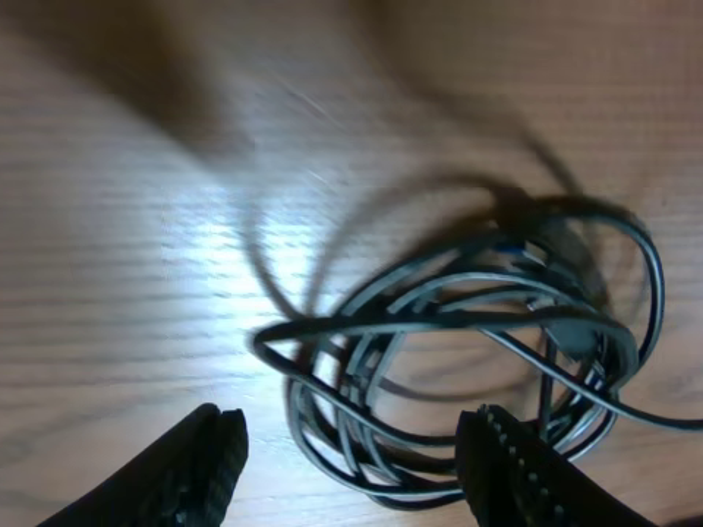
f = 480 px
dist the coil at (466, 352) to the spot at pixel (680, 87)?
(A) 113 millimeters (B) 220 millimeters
A
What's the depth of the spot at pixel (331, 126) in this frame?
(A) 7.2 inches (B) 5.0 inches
B
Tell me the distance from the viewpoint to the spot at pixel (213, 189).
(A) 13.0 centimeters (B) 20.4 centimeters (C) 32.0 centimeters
A
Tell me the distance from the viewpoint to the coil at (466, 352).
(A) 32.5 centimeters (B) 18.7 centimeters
B
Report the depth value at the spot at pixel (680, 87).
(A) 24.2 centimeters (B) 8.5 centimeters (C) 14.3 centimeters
C
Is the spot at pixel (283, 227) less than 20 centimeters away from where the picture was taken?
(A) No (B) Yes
B
